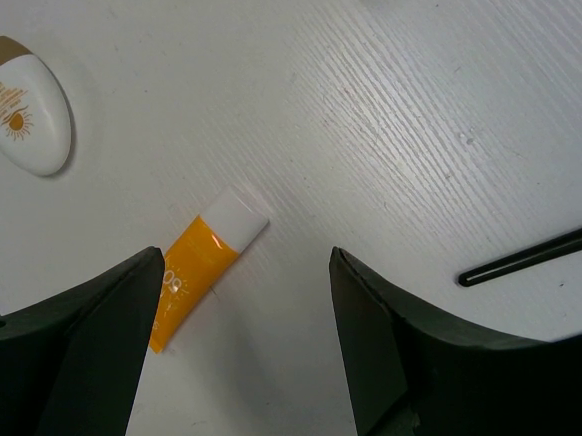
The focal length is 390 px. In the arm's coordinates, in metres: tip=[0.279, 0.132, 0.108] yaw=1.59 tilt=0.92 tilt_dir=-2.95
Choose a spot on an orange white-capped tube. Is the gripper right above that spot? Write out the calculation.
Orange white-capped tube: at (225, 228)
Spot straight below the gripper: (286, 243)
Offset right in the picture ≈ -0.034 m
Offset up in the picture ≈ 0.009 m
Picture right, in the arm's axes = (cos(yaw), sin(yaw)) = (cos(1.59), sin(1.59)) = (-0.019, 1.000)
Picture up, in the arm's axes = (-sin(yaw), cos(yaw)) = (-1.000, -0.019)
Move = offset right · picture right + offset up · picture up = -0.034 · (-0.019, 1.000) + 0.009 · (-1.000, -0.019) = (-0.008, -0.034) m
Target = tip + move = (0.279, 0.132) + (-0.008, -0.034) = (0.271, 0.098) m
Distance to move = √((-0.008)² + (-0.034)²) = 0.035 m
Lined up (within 0.02 m)? 0.035 ≥ 0.02, so no
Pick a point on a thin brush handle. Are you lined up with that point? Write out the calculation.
Thin brush handle: at (476, 273)
Spot straight below the gripper: (286, 243)
Offset right in the picture ≈ 0.106 m
Offset up in the picture ≈ -0.013 m
Picture right, in the arm's axes = (cos(yaw), sin(yaw)) = (cos(1.59), sin(1.59)) = (-0.019, 1.000)
Picture up, in the arm's axes = (-sin(yaw), cos(yaw)) = (-1.000, -0.019)
Move = offset right · picture right + offset up · picture up = 0.106 · (-0.019, 1.000) + (-0.013) · (-1.000, -0.019) = (0.011, 0.106) m
Target = tip + move = (0.279, 0.132) + (0.011, 0.106) = (0.290, 0.238) m
Distance to move = √(0.011² + 0.106²) = 0.107 m
Lined up (within 0.02 m)? 0.107 ≥ 0.02, so no
